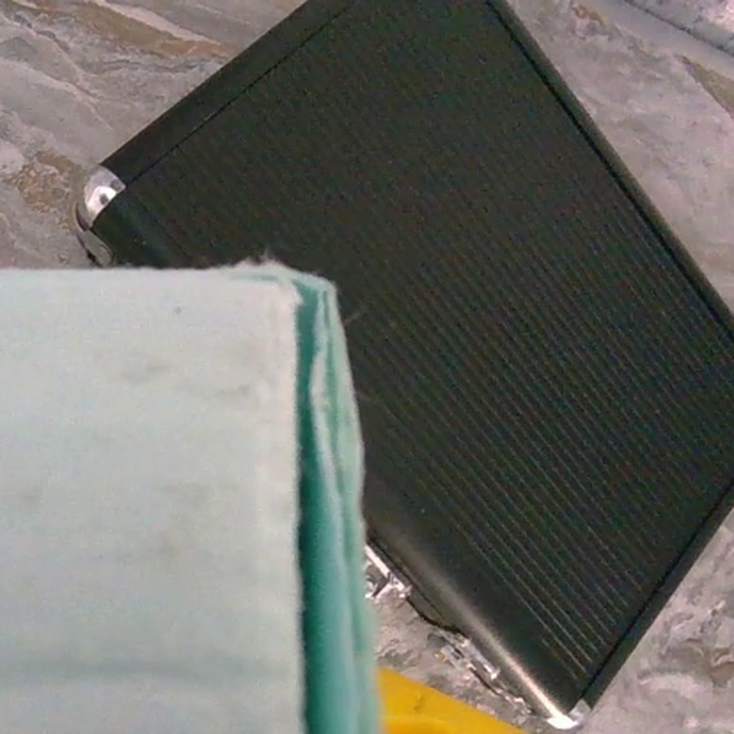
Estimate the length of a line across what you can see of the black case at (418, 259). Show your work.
True span ≈ 28.9 cm
Edges: (234, 59), (692, 558)
Span in the image = √((692 − 234)² + (558 − 59)²) = 677 px
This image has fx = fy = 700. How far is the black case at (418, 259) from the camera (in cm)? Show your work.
Distance from the camera = focal length × true span / span in the image = 700 × 28.9 / 677 = 29.9 cm
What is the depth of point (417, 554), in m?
0.28
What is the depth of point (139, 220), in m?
0.24
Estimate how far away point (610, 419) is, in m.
0.30
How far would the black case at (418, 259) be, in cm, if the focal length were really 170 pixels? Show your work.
Distance from the camera = focal length × true span / span in the image = 170 × 28.9 / 677 = 7.3 cm
